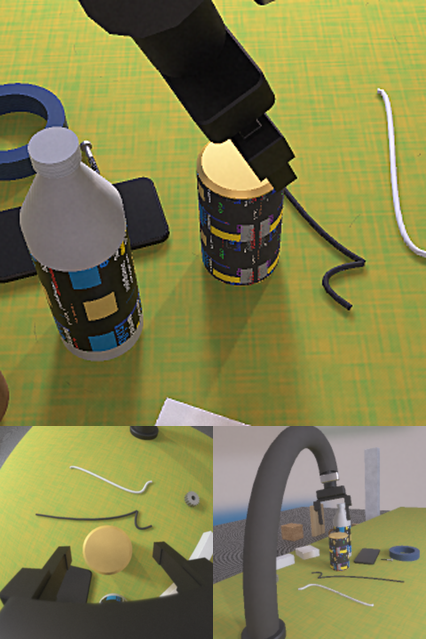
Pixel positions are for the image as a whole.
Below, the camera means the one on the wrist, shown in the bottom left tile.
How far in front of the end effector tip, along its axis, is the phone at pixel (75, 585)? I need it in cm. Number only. 12.2
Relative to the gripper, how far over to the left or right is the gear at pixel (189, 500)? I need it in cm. right 19.8
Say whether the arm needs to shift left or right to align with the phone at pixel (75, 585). left
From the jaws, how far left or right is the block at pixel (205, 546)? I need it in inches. right 8.5
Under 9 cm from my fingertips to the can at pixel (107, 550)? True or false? True.
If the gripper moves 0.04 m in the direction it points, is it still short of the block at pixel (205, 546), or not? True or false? True.
